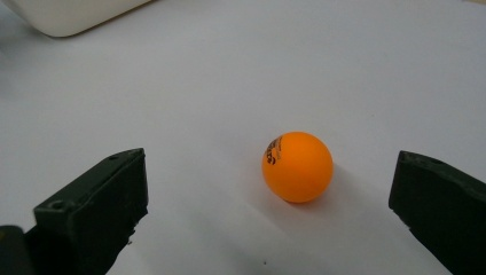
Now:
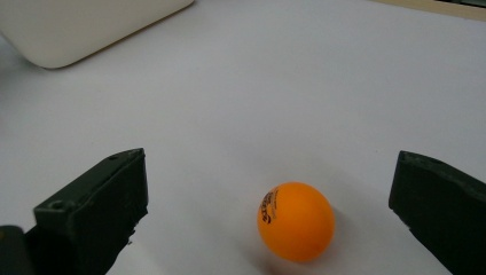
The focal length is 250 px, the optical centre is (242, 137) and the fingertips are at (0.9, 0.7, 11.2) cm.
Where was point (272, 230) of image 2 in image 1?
[276, 170]
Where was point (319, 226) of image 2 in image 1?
[319, 167]
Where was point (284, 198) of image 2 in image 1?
[288, 143]
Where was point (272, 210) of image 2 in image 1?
[276, 152]
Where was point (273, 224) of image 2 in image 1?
[277, 164]
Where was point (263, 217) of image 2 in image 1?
[267, 159]
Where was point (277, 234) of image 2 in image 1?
[281, 173]
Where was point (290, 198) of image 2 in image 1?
[294, 143]
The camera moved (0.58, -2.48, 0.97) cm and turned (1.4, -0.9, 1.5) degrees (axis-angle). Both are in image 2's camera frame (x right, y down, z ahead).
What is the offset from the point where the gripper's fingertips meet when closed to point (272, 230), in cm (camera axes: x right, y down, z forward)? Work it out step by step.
Same point in image 1: (276, 170)
Lens distortion: small
With the camera's turn undone = (276, 170) rotated by (-1.4, 0.9, -1.5) degrees = (281, 175)
Shift in y = 175 - 230 = -55 px
Pixels from centre = 175 - 137 = 38 px
Depth = (focal length × move down - pixels from centre × move ahead) / shift = (250 × (-2.48) - 38 × 0.97) / (-55) = (-620 - 36.86) / (-55) = -656.86 / (-55) = 11.9 cm
Right of the camera = (x - centre x) × depth / focal length = (272 - 242) × 11.9 / 250 = 1.4 cm
Down from the camera = (y - centre y) × depth / focal length = (230 - 137) × 11.9 / 250 = 4.4 cm
From the fingertips = (right, down, depth) - fingertips = (1.4, 4.4, 11.9) - (0.9, 0.7, 11.2) = (0.5, 3.7, 0.7) cm
Between the fingers? no
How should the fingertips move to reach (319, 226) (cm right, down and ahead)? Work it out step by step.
Same point in image 1: (319, 167)
Lens distortion: small
With the camera's turn undone = (319, 167) rotated by (-1.4, 0.9, -1.5) degrees = (324, 171)
Shift in y = 171 - 226 = -55 px
Pixels from centre = 171 - 137 = 34 px
Depth = (focal length × move down - pixels from centre × move ahead) / shift = (250 × (-2.48) - 34 × 0.97) / (-55) = (-620 - 32.98) / (-55) = -652.98 / (-55) = 11.9 cm
Right of the camera = (x - centre x) × depth / focal length = (319 - 242) × 11.9 / 250 = 3.7 cm
Down from the camera = (y - centre y) × depth / focal length = (226 - 137) × 11.9 / 250 = 4.2 cm
From the fingertips = (right, down, depth) - fingertips = (3.7, 4.2, 11.9) - (0.9, 0.7, 11.2) = (2.8, 3.5, 0.7) cm
Between the fingers? no
